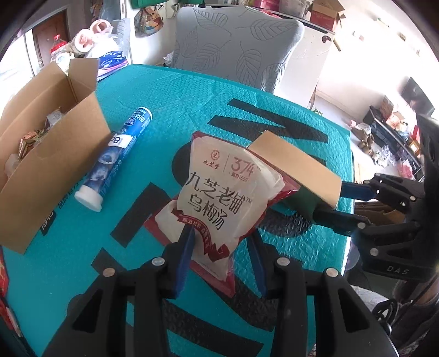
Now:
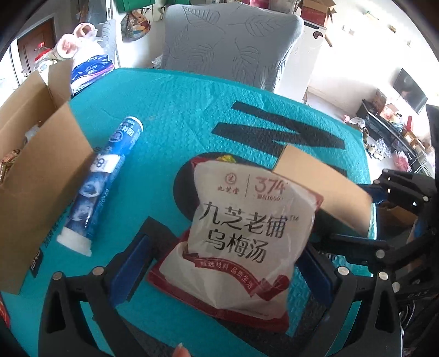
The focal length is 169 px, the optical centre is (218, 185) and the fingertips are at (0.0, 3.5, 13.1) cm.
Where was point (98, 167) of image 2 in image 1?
[114, 143]
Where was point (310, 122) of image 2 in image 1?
[297, 118]
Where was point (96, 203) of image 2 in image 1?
[111, 169]
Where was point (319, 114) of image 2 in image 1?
[308, 112]
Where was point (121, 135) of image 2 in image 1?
[134, 120]
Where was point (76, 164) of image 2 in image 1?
[95, 142]
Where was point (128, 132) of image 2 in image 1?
[140, 119]
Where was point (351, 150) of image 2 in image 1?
[335, 145]
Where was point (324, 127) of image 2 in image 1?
[310, 123]
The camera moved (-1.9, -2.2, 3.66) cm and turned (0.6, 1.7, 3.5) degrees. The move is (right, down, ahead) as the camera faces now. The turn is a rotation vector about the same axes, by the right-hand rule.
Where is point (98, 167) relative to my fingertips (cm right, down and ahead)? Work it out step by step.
Same point in image 1: (114, 143)
Lens distortion: too large to triangulate
Depth ≈ 11.8 cm
Right of the camera ≈ -10.4 cm
Down from the camera ≈ -1.6 cm
From the fingertips = (right, down, depth) − fingertips = (-10.4, -1.6, 11.8) − (0.0, 3.5, 13.1) = (-10.4, -5.1, -1.3) cm
If I closed now, would that point be between the fingertips? no
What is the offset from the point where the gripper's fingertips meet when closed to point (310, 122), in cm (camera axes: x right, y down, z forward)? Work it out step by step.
Same point in image 1: (297, 118)
Lens distortion: too large to triangulate
Depth ≈ 20.8 cm
Right of the camera ≈ 13.4 cm
Down from the camera ≈ -9.1 cm
From the fingertips = (right, down, depth) − fingertips = (13.4, -9.1, 20.8) − (0.0, 3.5, 13.1) = (13.4, -12.6, 7.7) cm
If I closed now, would that point be between the fingertips? no
